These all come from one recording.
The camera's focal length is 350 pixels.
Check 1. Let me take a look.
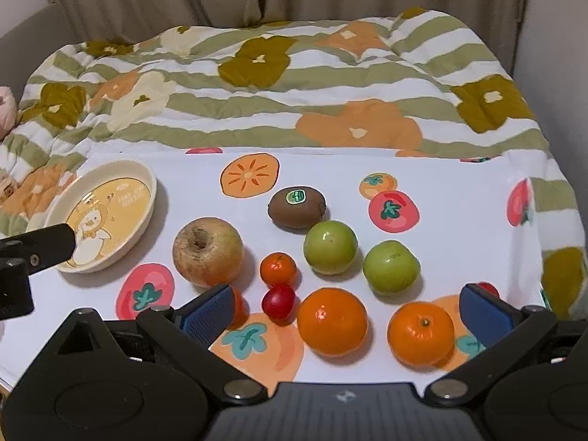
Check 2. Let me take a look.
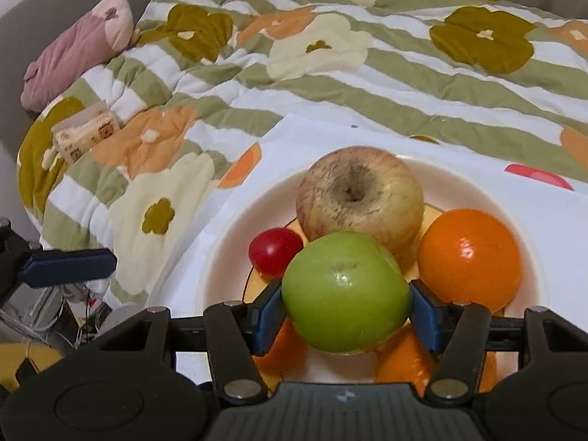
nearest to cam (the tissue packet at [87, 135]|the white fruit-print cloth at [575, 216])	The white fruit-print cloth.
